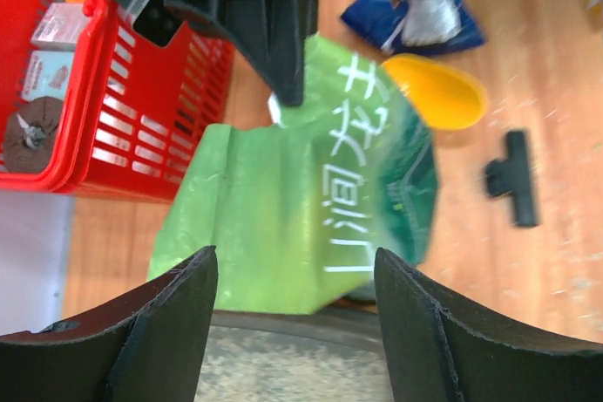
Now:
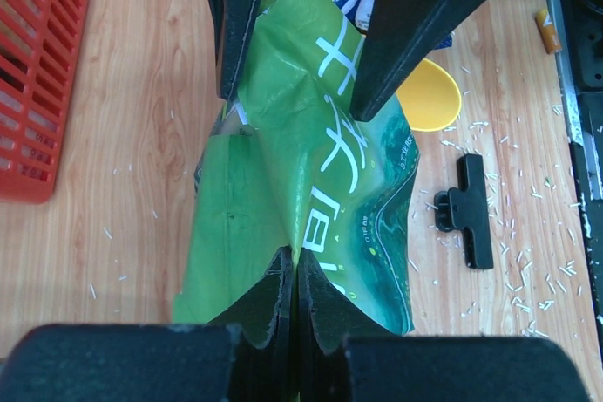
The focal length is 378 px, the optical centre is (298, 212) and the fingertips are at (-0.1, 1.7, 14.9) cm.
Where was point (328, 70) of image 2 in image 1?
[353, 86]
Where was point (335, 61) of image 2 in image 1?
[356, 79]
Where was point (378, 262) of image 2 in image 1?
[400, 214]
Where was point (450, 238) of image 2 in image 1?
[499, 202]
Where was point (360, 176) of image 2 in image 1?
[366, 153]
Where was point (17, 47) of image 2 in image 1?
[190, 109]
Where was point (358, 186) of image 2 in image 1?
[367, 160]
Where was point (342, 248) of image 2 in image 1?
[370, 204]
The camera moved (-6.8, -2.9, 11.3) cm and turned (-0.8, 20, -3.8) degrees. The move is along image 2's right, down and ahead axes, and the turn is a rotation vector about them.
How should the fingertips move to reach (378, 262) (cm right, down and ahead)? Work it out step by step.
Same point in image 1: (400, 214)
Lens distortion: small
Without the rotation = (400, 214) rotated by (0.8, -20, 3.8) degrees = (266, 211)
Parallax in x = 266 - 378 = -112 px
Pixels from centre = 266 - 298 = -32 px
Depth = (focal length * move right - pixels from centre * move ahead) / parallax = (378 * (-6.8) - (-32) * 11.3) / (-112) = (-2570.4 - (-361.6)) / (-112) = -2208.8 / (-112) = 19.7 cm
Right of the camera = (x - centre x) * depth / focal length = (378 - 298) * 19.7 / 378 = 4.2 cm
Down from the camera = (y - centre y) * depth / focal length = (262 - 212) * 19.7 / 378 = 2.6 cm
Offset = (right, down, depth) - fingertips = (4.2, 2.6, 19.7) - (-0.1, 1.7, 14.9) = (4.3, 0.9, 4.8) cm
Between the fingers? no
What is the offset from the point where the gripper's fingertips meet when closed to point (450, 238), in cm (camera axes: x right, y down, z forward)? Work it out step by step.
Same point in image 1: (499, 202)
Lens distortion: small
Without the rotation = (499, 202) rotated by (0.8, -20, 3.8) degrees = (352, 206)
Parallax in x = 352 - 450 = -98 px
Pixels from centre = 352 - 298 = 54 px
Depth = (focal length * move right - pixels from centre * move ahead) / parallax = (378 * (-6.8) - 54 * 11.3) / (-98) = (-2570.4 - 610.2) / (-98) = -3180.6 / (-98) = 32.5 cm
Right of the camera = (x - centre x) * depth / focal length = (450 - 298) * 32.5 / 378 = 13.1 cm
Down from the camera = (y - centre y) * depth / focal length = (238 - 212) * 32.5 / 378 = 2.2 cm
Offset = (right, down, depth) - fingertips = (13.1, 2.2, 32.5) - (-0.1, 1.7, 14.9) = (13.2, 0.5, 17.6) cm
Between the fingers? no
